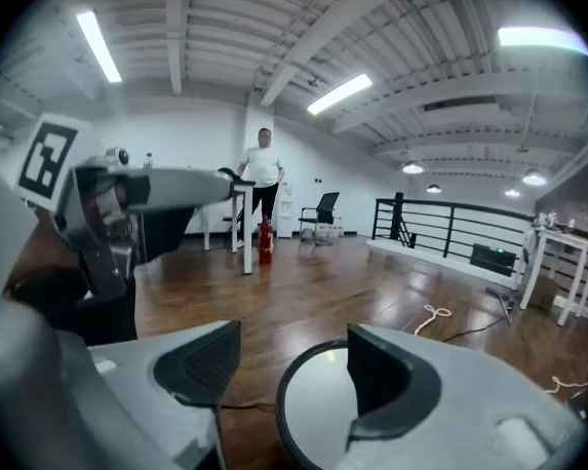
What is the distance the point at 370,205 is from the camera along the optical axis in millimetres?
4620

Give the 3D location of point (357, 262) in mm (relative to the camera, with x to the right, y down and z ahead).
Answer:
(748, 313, 1721)

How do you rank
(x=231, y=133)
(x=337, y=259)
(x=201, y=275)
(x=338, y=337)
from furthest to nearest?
(x=231, y=133) > (x=337, y=259) > (x=201, y=275) > (x=338, y=337)

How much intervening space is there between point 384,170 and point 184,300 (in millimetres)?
5994

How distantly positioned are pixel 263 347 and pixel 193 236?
2580mm

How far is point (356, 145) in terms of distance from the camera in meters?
3.916

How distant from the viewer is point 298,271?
1.347 m

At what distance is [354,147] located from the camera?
3.893 m

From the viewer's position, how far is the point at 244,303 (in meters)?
0.804

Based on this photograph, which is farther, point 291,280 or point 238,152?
point 238,152

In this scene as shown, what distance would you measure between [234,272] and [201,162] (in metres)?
2.206

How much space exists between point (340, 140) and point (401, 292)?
3.937 meters

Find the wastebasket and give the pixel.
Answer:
(317, 414)

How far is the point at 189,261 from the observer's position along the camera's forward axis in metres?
1.373

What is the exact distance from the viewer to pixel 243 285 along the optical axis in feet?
3.303

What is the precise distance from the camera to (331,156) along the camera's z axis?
3608 millimetres

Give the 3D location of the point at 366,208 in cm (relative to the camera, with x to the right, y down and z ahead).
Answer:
(226.3, -83.6, 455.4)

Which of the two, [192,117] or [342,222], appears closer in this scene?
[192,117]
